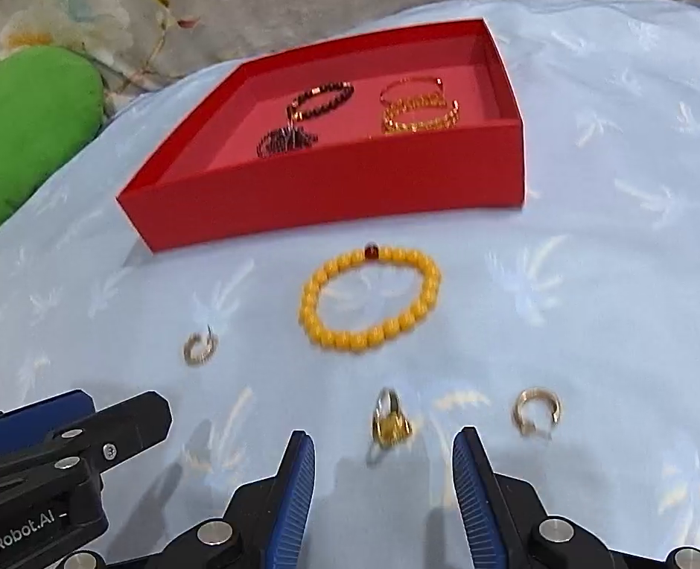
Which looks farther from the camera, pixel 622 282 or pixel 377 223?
pixel 377 223

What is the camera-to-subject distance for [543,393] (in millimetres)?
156

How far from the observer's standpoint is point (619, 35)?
0.356 m

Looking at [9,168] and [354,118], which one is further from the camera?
[9,168]

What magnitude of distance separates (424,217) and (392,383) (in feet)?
0.327

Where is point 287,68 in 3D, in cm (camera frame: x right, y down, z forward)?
(-6.5, -21.7, 42.4)

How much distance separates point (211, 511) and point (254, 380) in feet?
0.203

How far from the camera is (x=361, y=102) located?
0.382 metres

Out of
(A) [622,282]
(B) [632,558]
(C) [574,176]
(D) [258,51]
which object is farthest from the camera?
(D) [258,51]

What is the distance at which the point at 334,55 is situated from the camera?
1.339 feet

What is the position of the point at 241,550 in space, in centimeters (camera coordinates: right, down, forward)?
(-2.1, 4.9, 7.4)

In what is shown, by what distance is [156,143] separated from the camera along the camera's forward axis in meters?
0.453

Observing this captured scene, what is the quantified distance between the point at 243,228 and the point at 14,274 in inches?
11.31

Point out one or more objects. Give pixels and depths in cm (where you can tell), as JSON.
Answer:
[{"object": "green cushion", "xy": [7, 144], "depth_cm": 49.6}, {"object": "small hoop ring", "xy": [198, 347]}, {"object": "red tray", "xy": [335, 196], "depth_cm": 24.3}, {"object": "stone", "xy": [392, 421], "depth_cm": 16.6}, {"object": "yellow bead bracelet", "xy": [369, 299]}]

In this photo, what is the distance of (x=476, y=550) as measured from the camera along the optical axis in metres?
0.083

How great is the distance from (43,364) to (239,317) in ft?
0.508

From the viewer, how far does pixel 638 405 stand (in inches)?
5.51

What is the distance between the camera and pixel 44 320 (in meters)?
0.291
